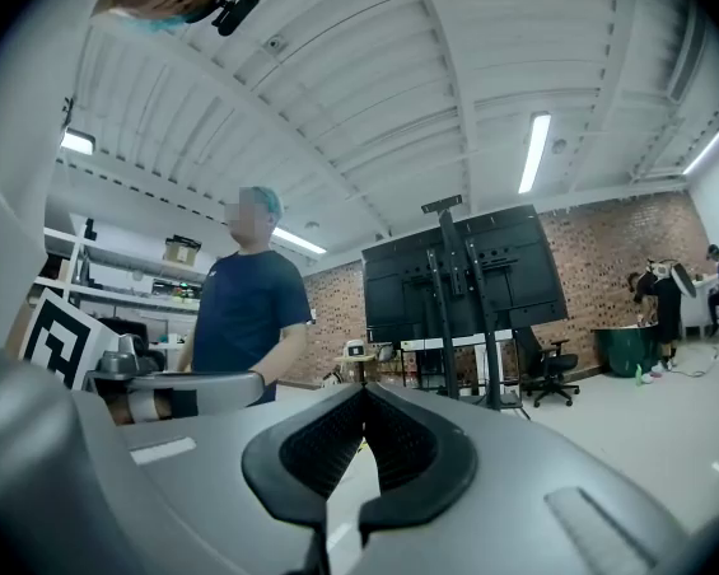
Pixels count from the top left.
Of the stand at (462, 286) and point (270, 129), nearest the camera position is the stand at (462, 286).
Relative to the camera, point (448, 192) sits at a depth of 244 cm.
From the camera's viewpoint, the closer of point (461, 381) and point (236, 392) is point (236, 392).
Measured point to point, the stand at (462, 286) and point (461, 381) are 203 cm apart.
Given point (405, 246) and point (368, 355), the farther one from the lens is point (368, 355).
